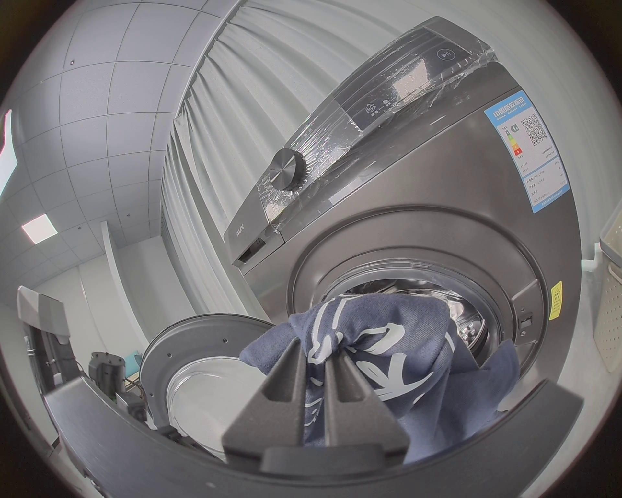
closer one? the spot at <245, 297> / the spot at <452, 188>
The spot at <452, 188>.
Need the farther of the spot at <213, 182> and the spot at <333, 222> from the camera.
The spot at <213, 182>.
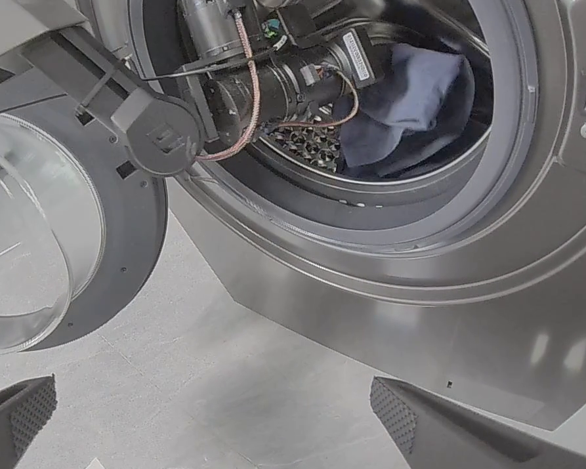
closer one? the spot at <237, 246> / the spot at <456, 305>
The spot at <456, 305>.
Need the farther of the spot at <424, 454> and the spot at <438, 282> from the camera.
The spot at <438, 282>.
